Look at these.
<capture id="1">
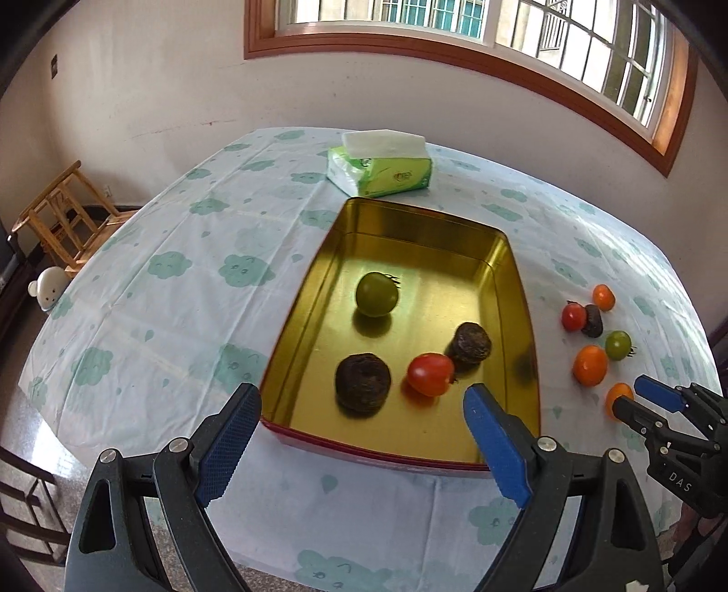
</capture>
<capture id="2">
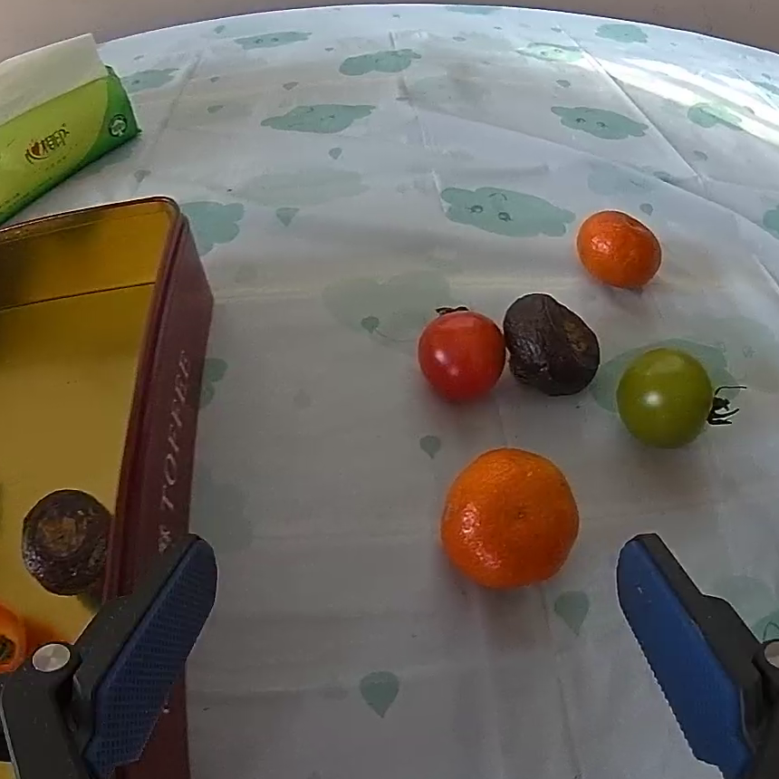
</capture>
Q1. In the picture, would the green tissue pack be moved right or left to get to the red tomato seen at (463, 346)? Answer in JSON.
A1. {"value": "right"}

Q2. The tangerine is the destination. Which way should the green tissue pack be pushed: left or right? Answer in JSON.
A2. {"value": "right"}

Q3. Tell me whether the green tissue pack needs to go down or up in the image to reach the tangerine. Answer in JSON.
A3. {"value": "down"}

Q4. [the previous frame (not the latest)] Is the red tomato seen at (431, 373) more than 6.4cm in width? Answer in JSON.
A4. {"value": false}

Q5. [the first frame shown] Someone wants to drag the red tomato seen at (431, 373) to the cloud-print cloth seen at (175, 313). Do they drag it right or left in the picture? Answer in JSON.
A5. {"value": "left"}

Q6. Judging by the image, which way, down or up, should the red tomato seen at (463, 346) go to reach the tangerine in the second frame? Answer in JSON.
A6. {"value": "down"}

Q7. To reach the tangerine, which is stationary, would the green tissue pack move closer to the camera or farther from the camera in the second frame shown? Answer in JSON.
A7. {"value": "closer"}

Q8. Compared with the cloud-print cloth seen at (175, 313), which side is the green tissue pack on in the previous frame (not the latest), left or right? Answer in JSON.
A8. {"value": "right"}

